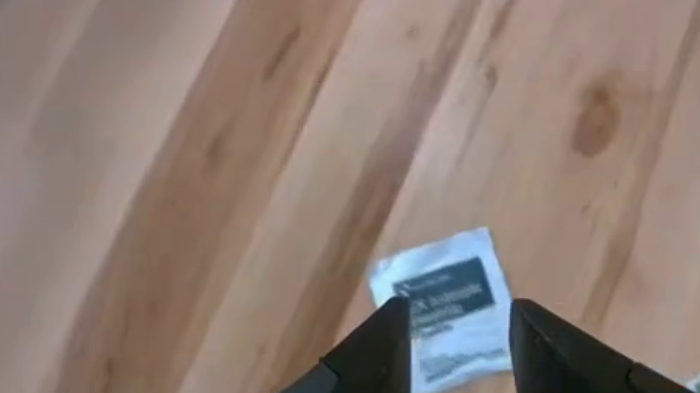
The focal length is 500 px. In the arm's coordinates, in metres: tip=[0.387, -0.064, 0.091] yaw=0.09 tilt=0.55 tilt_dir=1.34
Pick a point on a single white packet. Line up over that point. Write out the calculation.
Single white packet: at (444, 311)
Spot straight below the gripper: (405, 325)
Error right in the image ≈ 0.016 m
Error up in the image ≈ 0.006 m
Image right, in the arm's axes = (cos(yaw), sin(yaw)) = (cos(0.09), sin(0.09)) = (0.996, 0.090)
Image up, in the arm's axes = (-sin(yaw), cos(yaw)) = (-0.090, 0.996)
Move = error right × image right + error up × image up = 0.016 × (0.996, 0.090) + 0.006 × (-0.090, 0.996) = (0.015, 0.007) m
New position = tip + move = (0.387, -0.064) + (0.015, 0.007) = (0.402, -0.057) m
Length of the move = √(0.015² + 0.007²) = 0.017 m
Lined up already (within 0.02 m)? 0.017 < 0.02, so yes
